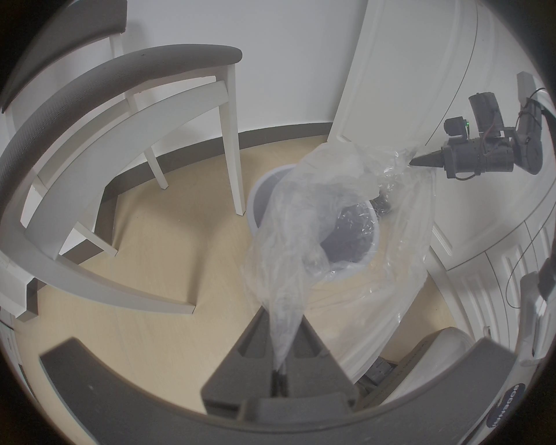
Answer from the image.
1. how far away is the surface at <258, 210> from the camera in this shot
Approximately 25.0 cm.
2. Can you tell how far the surface at <372, 120> is from the camera?
Approximately 44.3 cm.
3. What's the z-distance of the surface at <214, 352> from the camera?
Approximately 28.0 cm.
4. Looking at this photo, what's the depth of the surface at <193, 225>?
Approximately 45.9 cm.
5. How far from the camera would you say the surface at <224, 189> is?
Approximately 55.7 cm.
